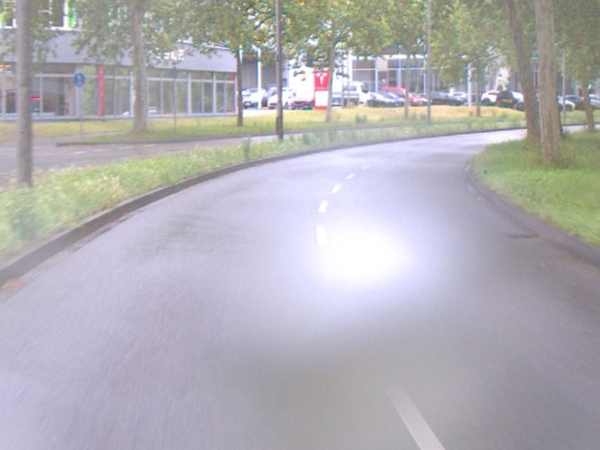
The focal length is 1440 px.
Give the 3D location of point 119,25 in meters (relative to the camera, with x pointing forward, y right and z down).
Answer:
(68.93, -8.75, -9.20)

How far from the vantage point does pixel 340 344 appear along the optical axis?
33.3 feet

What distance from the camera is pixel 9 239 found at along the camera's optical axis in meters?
13.9

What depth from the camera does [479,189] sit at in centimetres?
3214

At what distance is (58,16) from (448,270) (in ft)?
169

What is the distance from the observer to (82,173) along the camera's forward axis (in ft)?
82.5

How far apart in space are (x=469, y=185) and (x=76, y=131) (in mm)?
41706

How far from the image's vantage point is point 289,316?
37.1ft

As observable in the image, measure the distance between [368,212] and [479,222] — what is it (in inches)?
93.8

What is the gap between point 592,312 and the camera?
12368 millimetres

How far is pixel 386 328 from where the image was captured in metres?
10.8

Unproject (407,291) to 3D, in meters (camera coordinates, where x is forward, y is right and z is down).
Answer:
(13.42, 0.98, 0.57)

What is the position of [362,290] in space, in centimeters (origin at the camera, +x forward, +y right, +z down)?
(1347, 57, 57)

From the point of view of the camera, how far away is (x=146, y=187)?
2524 cm

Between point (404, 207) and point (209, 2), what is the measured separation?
45884 millimetres

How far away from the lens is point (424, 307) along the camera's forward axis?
12129 millimetres

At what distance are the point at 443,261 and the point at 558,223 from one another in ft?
15.3

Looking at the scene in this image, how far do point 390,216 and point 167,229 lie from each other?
16.2 feet
